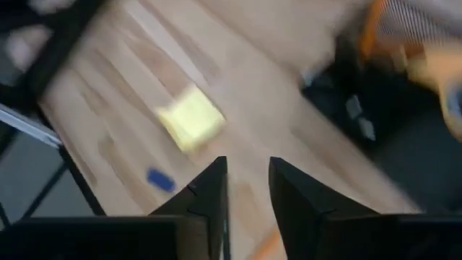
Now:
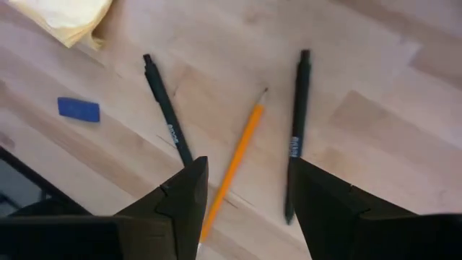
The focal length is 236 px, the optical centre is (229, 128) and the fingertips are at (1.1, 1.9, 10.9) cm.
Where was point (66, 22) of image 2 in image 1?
[186, 136]
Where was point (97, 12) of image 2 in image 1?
[201, 133]
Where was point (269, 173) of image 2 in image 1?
out of view
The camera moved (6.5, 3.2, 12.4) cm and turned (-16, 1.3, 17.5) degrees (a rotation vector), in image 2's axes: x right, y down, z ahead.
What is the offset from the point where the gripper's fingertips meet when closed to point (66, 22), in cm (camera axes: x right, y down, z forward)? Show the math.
Match in image 1: (186, 136)
Lens distortion: small
Without the rotation = (186, 136) rotated by (16, -1.3, -17.5) degrees = (174, 84)
Disparity in x = 174 - 66 = 108 px
Pixels from centre = 174 - 229 = -55 px
Depth = (focal length · move right - pixels from centre · move ahead) / disparity = (236 · 6.5 - (-55) · 12.4) / 108 = (1534 - (-682)) / 108 = 2216 / 108 = 20.5 cm
Right of the camera ≈ -14.4 cm
Down from the camera ≈ -9.3 cm
From the fingertips = (right, down, depth) - fingertips = (-14.4, -9.3, 20.5) - (1.1, 1.9, 10.9) = (-15.5, -11.2, 9.6) cm
Is that point where the fingertips would close? no
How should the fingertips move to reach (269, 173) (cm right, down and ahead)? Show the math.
Match in image 1: out of view, so can't triangulate
Depth ≈ 20.4 cm
Right of the camera = (x - centre x) · depth / focal length = (269 - 229) · 20.4 / 236 = 3.5 cm
Down from the camera = (y - centre y) · depth / focal length = (173 - 128) · 20.4 / 236 = 3.9 cm
From the fingertips = (right, down, depth) - fingertips = (3.5, 3.9, 20.4) - (1.1, 1.9, 10.9) = (2.4, 2.0, 9.5) cm
Is that point where the fingertips would close? no
